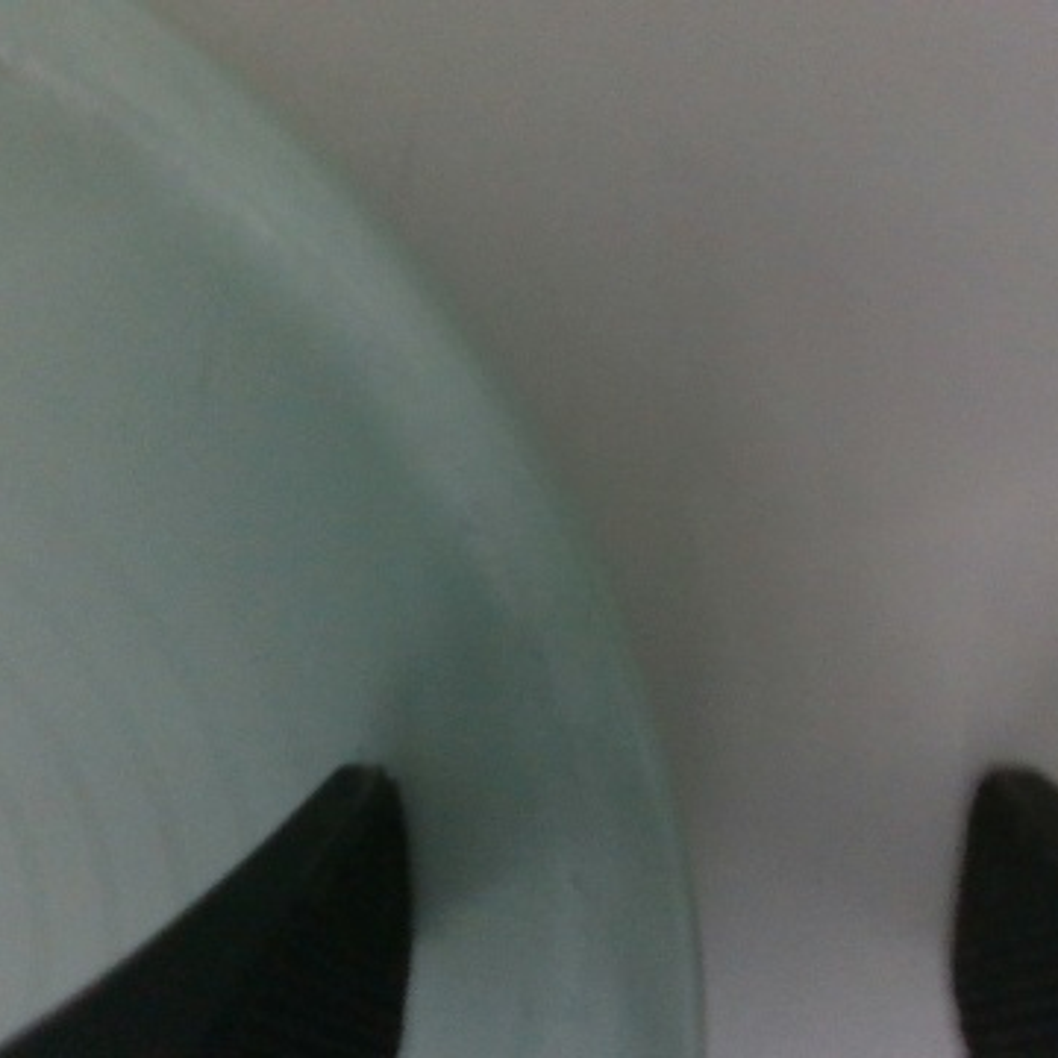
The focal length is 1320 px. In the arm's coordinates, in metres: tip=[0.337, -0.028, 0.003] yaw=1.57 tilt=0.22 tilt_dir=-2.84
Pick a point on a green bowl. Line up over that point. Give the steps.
Green bowl: pixel (54, 589)
Spot straight below the gripper: (671, 887)
Gap right in the image ≈ -0.054 m
Gap up in the image ≈ 0.028 m
Image right, in the arm's axes = (cos(yaw), sin(yaw)) = (cos(1.57), sin(1.57)) = (0.001, 1.000)
Image up, in the arm's axes = (-sin(yaw), cos(yaw)) = (-1.000, 0.001)
Move = gap right × image right + gap up × image up = -0.054 × (0.001, 1.000) + 0.028 × (-1.000, 0.001) = (-0.028, -0.054) m
Goal = tip + move = (0.337, -0.028) + (-0.028, -0.054) = (0.309, -0.082) m
Length of the move = √((-0.028)² + (-0.054)²) = 0.061 m
Lined up already (within 0.02 m)? 0.061 ≥ 0.02, so no
